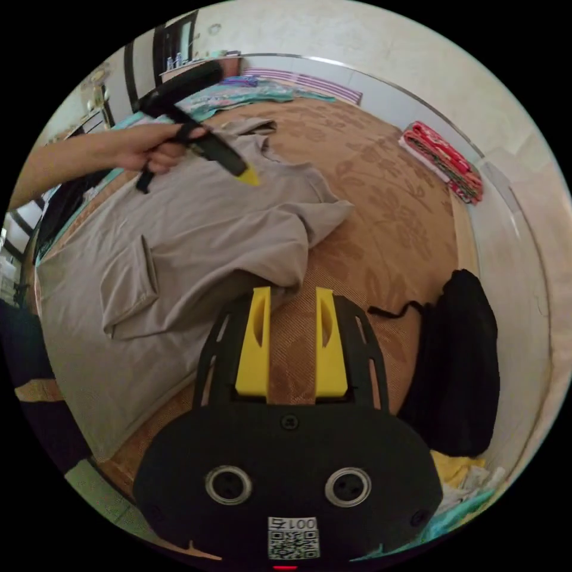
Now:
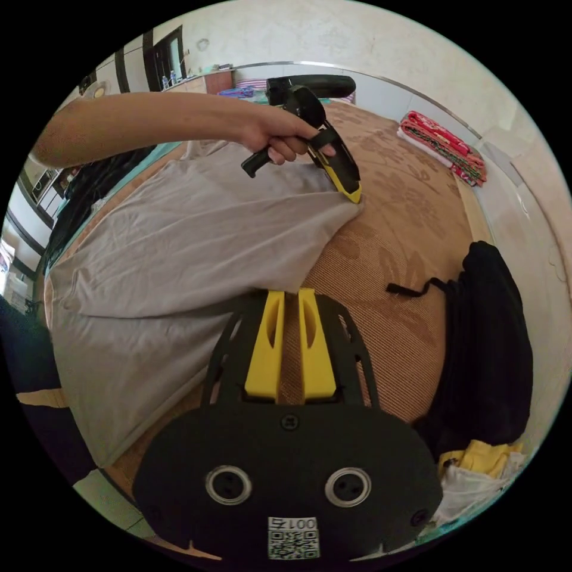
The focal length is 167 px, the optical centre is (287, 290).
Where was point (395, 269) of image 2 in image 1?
[378, 291]
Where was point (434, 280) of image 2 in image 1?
[413, 302]
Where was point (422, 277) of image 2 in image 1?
[402, 300]
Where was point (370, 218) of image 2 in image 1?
[361, 238]
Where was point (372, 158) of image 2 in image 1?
[370, 171]
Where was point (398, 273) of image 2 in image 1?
[380, 295]
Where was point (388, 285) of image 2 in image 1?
[370, 307]
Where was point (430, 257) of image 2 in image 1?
[413, 279]
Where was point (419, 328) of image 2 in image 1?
[393, 346]
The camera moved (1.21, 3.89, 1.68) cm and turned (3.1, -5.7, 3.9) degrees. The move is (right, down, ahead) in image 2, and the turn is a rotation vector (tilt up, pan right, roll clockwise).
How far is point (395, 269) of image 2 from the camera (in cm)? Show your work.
Same point in image 1: (378, 291)
Lens distortion: too large to triangulate
Depth ~ 24.2 cm
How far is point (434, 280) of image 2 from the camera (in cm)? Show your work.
Same point in image 1: (413, 302)
Lens distortion: too large to triangulate
Depth ~ 23.3 cm
